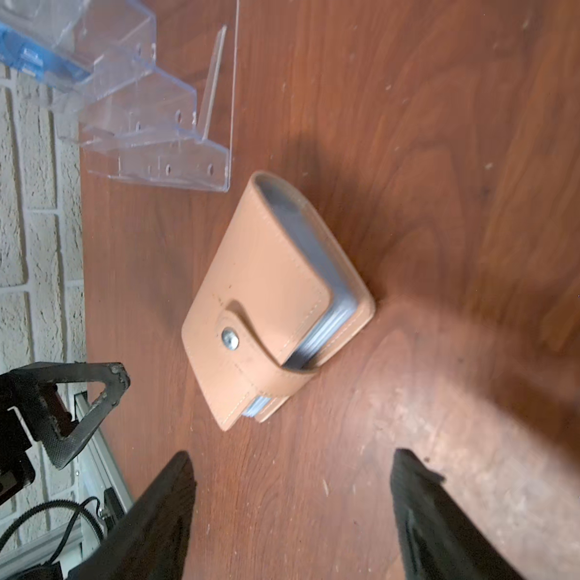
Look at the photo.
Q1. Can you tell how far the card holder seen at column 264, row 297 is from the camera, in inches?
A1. 5.2 in

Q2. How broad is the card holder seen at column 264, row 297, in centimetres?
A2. 6.8 cm

